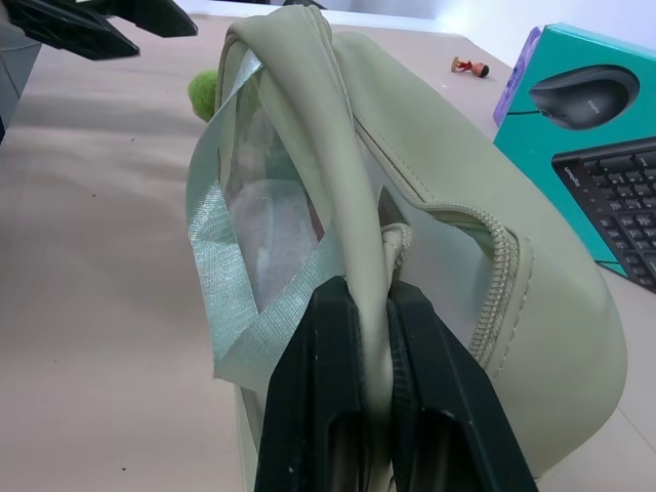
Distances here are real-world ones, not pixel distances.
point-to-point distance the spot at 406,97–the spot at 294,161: 4.5 centimetres.
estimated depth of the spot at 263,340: 11.0 centimetres.
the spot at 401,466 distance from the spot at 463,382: 1.7 centimetres.
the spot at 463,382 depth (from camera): 6.2 centimetres.
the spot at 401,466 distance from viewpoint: 6.4 centimetres.
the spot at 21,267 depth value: 25.7 centimetres.
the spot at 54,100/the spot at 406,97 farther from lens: The spot at 54,100.
